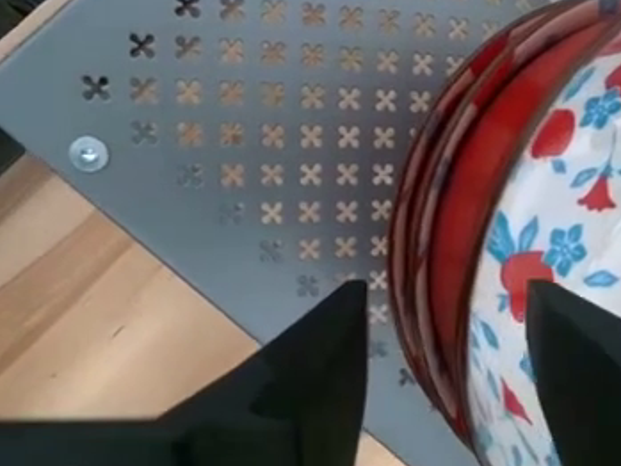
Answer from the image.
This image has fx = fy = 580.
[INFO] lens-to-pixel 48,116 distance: 16 centimetres
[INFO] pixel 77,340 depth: 33 centimetres
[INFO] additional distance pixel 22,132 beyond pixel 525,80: 5 centimetres
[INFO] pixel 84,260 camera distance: 32 centimetres
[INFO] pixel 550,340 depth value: 9 centimetres
